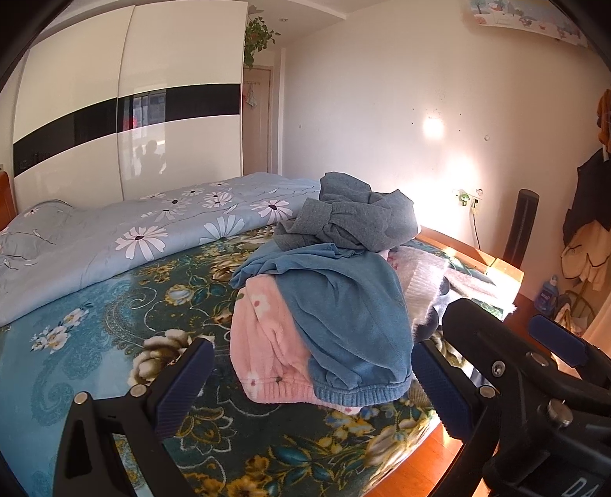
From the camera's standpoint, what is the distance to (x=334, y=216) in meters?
0.338

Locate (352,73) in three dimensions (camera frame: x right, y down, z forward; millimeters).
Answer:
(460, -1819, 1952)

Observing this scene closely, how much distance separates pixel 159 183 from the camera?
5.137 feet

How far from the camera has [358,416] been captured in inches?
9.56

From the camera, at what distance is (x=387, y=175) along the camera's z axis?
6.625 ft

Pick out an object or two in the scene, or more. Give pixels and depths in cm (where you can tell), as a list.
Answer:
- light blue daisy quilt [131, 233]: 66.2 cm
- white wardrobe [112, 110]
- pink fleece garment [263, 345]: 27.8 cm
- grey sweatshirt [353, 212]: 33.6 cm

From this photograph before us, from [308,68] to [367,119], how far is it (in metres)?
1.266

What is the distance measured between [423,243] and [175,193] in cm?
134.4

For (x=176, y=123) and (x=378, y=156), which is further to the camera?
(x=378, y=156)

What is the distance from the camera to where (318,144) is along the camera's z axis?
269.7cm

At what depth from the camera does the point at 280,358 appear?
0.914 feet

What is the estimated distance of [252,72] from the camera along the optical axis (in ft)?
9.242

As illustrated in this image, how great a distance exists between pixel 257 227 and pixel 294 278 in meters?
0.520

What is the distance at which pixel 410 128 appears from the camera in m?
1.684

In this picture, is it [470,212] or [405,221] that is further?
[470,212]

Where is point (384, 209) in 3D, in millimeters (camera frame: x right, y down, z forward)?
(116, -60, 339)

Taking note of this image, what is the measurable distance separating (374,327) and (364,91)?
94.15 inches

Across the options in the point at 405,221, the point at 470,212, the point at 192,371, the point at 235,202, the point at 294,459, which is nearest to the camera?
the point at 192,371
